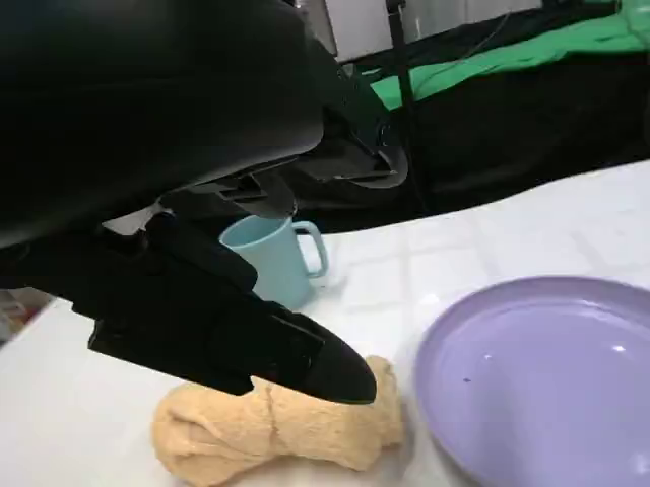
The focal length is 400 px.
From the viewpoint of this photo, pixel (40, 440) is 39.0 cm away.
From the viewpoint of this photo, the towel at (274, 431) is 25.9 cm away.
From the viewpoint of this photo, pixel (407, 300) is 40.7 cm away.
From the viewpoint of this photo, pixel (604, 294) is 31.0 cm away.
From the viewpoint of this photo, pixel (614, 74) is 70.9 cm away.
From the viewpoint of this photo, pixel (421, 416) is 28.8 cm away.
